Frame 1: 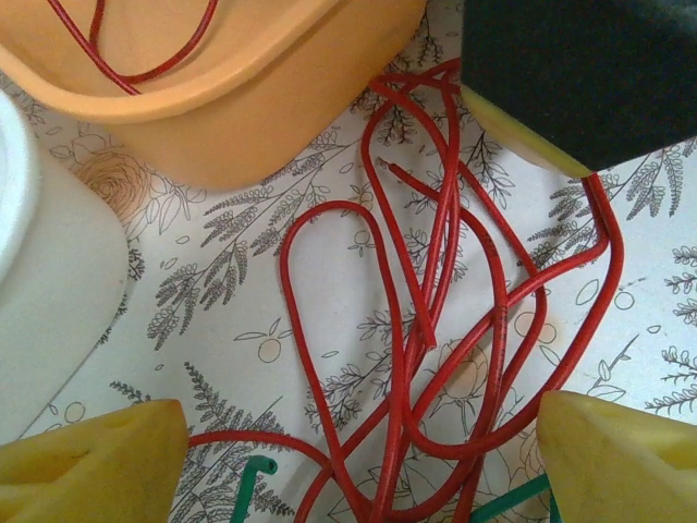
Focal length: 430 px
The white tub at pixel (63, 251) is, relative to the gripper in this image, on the left.
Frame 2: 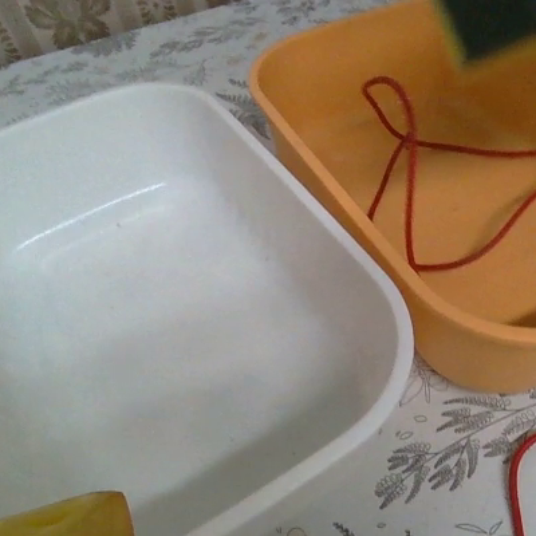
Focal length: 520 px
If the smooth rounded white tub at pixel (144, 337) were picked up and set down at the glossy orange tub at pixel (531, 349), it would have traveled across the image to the right.
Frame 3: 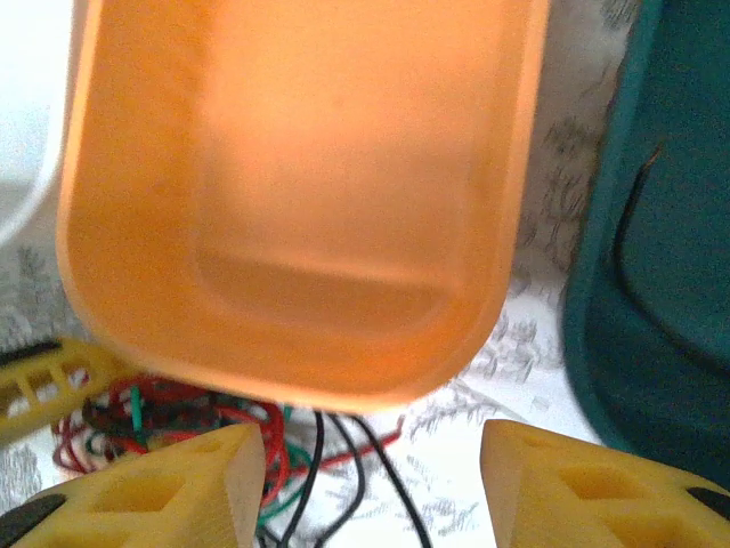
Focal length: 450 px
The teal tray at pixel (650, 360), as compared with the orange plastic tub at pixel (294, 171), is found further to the right in the image.
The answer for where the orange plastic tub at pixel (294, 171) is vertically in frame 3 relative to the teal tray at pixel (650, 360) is up.
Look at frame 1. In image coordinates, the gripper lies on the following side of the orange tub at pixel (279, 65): right.
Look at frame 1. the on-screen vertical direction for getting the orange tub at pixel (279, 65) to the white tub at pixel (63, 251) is down
